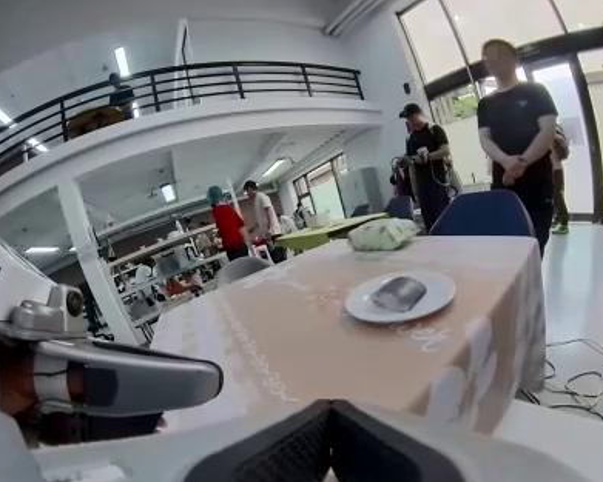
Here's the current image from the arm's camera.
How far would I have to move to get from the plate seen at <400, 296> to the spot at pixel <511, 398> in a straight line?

0.3m.

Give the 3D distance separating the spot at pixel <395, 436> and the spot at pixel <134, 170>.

4.5m.

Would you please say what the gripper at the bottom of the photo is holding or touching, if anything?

The gripper does not appear to be holding or touching anything.

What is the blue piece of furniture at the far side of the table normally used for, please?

Sitting on

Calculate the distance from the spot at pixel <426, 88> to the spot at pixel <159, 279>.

5.3m.

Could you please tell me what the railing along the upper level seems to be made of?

The railing seems to be made of black-painted metal.

